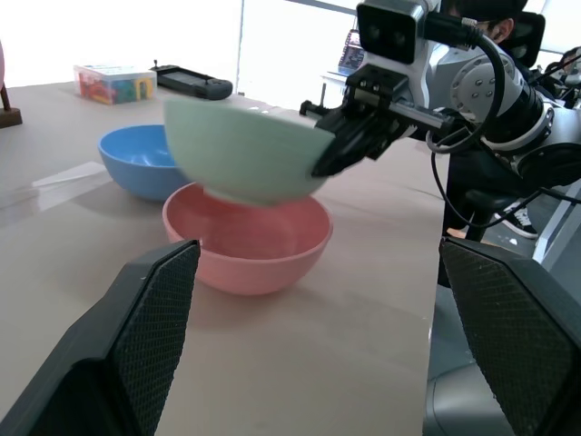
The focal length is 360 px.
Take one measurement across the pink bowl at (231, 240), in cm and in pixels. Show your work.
Actual size ≈ 11.4 cm
Endpoints: (167, 233), (321, 251)
Size in pixels = sqrt((321 - 167)^2 + (251 - 233)^2) = 155 px
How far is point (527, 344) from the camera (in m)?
0.066
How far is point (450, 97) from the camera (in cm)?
32.9
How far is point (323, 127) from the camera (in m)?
0.264
